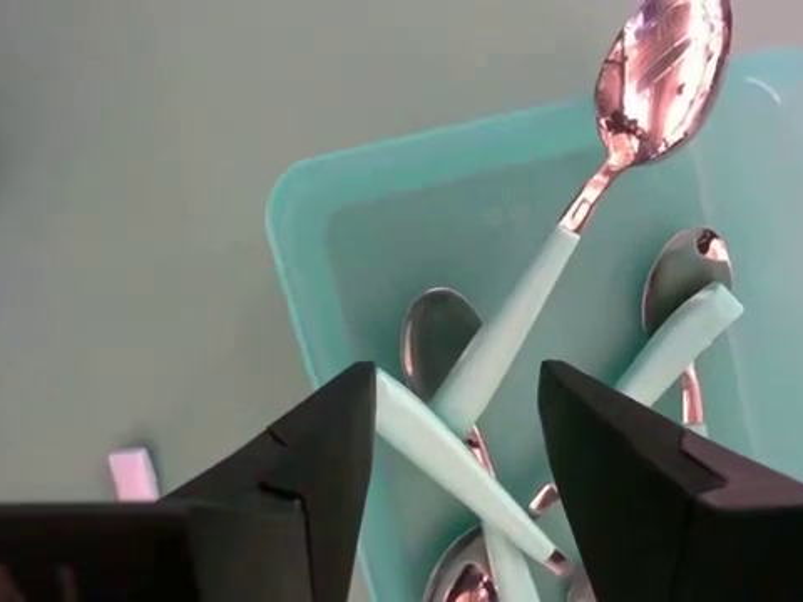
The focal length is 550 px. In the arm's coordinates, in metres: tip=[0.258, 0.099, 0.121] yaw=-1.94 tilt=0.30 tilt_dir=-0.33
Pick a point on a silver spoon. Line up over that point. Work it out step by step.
Silver spoon: at (691, 266)
Spot straight below the gripper: (450, 327)
Gap right in the image ≈ 0.101 m
Gap up in the image ≈ 0.025 m
Image right, in the arm's axes = (cos(yaw), sin(yaw)) = (cos(-1.94), sin(-1.94)) = (-0.361, -0.933)
Image up, in the arm's axes = (-sin(yaw), cos(yaw)) = (0.933, -0.361)
Move = gap right × image right + gap up × image up = 0.101 × (-0.361, -0.933) + 0.025 × (0.933, -0.361) = (-0.013, -0.103) m
New position = tip + move = (0.258, 0.099) + (-0.013, -0.103) = (0.245, -0.004) m
Length of the move = √((-0.013)² + (-0.103)²) = 0.104 m
Already lined up (within 0.02 m)? 0.104 ≥ 0.02, so no
